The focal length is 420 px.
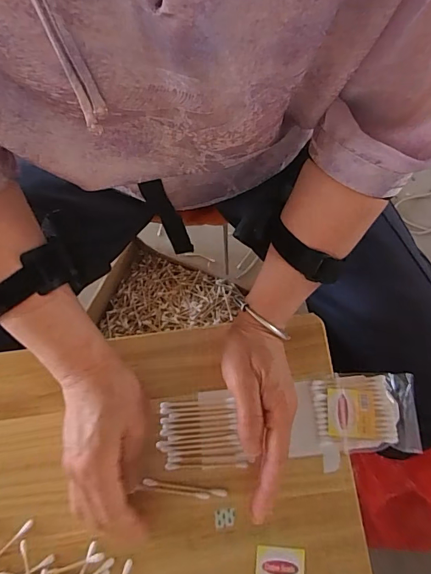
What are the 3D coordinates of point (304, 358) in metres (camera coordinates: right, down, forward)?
(0.089, 0.062, 0.426)

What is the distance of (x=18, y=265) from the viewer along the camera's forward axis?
1.063 ft

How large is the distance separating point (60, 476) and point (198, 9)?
0.397 m

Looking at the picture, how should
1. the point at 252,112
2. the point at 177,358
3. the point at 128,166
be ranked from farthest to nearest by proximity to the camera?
the point at 177,358 → the point at 128,166 → the point at 252,112

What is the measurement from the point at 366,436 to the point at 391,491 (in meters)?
0.397

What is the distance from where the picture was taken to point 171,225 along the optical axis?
47.6cm

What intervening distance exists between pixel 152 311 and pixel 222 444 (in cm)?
52.7

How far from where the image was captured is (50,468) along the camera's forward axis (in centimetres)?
41.8

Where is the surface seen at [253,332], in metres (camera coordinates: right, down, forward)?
(0.034, 0.032, 0.366)

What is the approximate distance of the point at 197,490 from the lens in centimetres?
41.0

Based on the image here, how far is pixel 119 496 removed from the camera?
35.0 cm

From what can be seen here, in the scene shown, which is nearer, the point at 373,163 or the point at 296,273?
the point at 373,163

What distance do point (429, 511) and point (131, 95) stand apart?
2.654 feet

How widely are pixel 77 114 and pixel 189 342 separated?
0.825ft

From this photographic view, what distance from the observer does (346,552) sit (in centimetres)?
39.6

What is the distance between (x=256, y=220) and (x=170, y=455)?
0.223 m

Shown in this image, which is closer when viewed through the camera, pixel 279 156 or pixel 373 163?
pixel 373 163

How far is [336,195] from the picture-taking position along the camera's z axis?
320mm

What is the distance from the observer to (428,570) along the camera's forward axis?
89.1cm

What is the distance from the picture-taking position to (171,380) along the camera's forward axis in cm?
43.0

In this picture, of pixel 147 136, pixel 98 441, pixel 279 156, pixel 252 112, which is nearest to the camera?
pixel 252 112

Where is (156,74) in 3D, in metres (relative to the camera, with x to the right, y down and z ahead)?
(-0.030, -0.113, 0.203)

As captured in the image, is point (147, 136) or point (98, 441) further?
point (98, 441)
